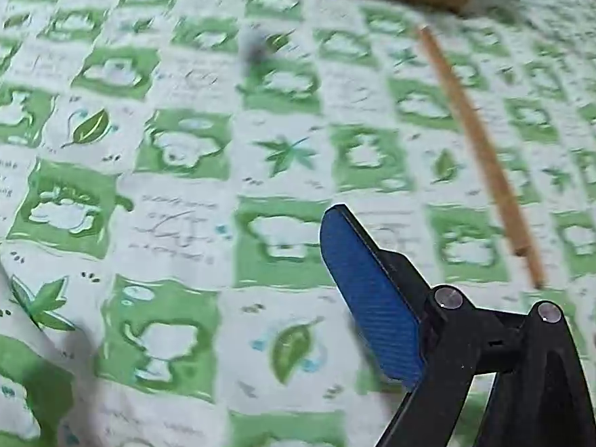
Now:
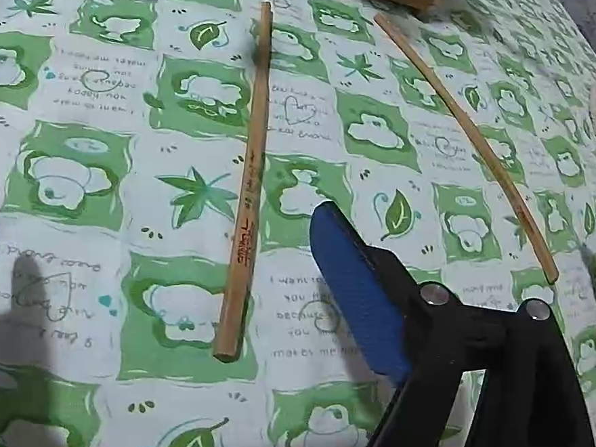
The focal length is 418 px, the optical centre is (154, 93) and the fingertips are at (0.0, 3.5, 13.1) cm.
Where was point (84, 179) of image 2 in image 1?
[197, 146]
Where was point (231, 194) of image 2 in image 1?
[310, 152]
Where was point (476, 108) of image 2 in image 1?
[511, 85]
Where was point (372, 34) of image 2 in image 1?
[415, 32]
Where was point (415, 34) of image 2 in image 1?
[454, 30]
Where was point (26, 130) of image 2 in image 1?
[148, 115]
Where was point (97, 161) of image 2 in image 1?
[206, 133]
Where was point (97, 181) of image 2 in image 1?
[208, 146]
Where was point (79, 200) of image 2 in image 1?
[195, 160]
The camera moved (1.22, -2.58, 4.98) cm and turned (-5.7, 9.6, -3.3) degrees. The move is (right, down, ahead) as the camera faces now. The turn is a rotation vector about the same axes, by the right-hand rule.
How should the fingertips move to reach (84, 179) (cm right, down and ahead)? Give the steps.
Match in image 1: (197, 146)
Lens distortion: small
Without the rotation = (197, 146) rotated by (5.7, -9.6, 3.3) degrees = (125, 104)
Shift in y = 104 − 179 = -75 px
Pixels from centre = 104 − 93 = 11 px
Depth = (focal length × move down − pixels from centre × move ahead) / shift = (418 × (-2.58) − 11 × 4.98) / (-75) = (-1078.44 − 54.78) / (-75) = -1133.22 / (-75) = 15.1 cm
Right of the camera = (x − centre x) × depth / focal length = (84 − 154) × 15.1 / 418 = -2.5 cm
Down from the camera = (y − centre y) × depth / focal length = (179 − 93) × 15.1 / 418 = 3.1 cm
Offset = (right, down, depth) − fingertips = (-2.5, 3.1, 15.1) − (0.0, 3.5, 13.1) = (-2.5, -0.4, 2.0) cm
Is that point where the fingertips would close? no
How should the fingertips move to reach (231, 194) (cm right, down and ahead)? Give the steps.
Match in image 1: (310, 152)
Lens distortion: small
Without the rotation = (310, 152) rotated by (5.7, -9.6, 3.3) degrees = (231, 115)
Shift in y = 115 − 194 = -79 px
Pixels from centre = 115 − 93 = 22 px
Depth = (focal length × move down − pixels from centre × move ahead) / shift = (418 × (-2.58) − 22 × 4.98) / (-79) = (-1078.44 − 109.56) / (-79) = -1188 / (-79) = 15.0 cm
Right of the camera ≈ 2.9 cm
Down from the camera ≈ 3.8 cm
Offset = (right, down, depth) − fingertips = (2.9, 3.8, 15.0) − (0.0, 3.5, 13.1) = (2.9, 0.3, 1.9) cm
Is that point where the fingertips would close? no
